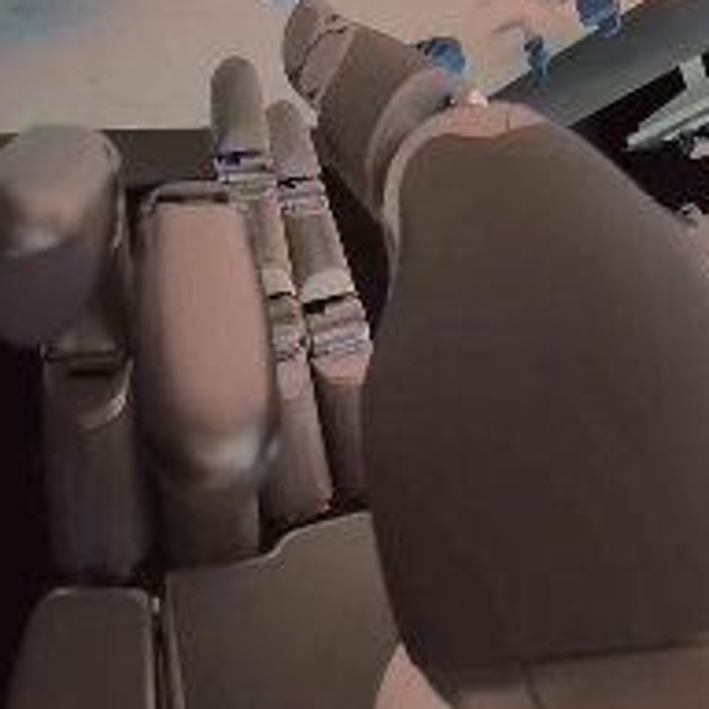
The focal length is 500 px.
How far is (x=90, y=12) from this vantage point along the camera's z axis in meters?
0.136

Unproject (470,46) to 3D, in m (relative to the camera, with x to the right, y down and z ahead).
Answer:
(0.071, -0.153, 0.276)

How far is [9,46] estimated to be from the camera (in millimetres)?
131

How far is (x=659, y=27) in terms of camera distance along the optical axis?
1.211 ft

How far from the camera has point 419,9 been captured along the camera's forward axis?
0.695 ft

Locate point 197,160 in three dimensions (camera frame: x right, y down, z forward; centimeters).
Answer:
(-9.6, -8.9, 27.9)

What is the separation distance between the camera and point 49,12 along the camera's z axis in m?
0.127

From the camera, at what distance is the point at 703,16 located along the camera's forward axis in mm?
375

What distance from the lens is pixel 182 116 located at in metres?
0.229

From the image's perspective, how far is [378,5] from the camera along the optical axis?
0.197 metres

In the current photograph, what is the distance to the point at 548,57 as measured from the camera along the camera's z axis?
339mm
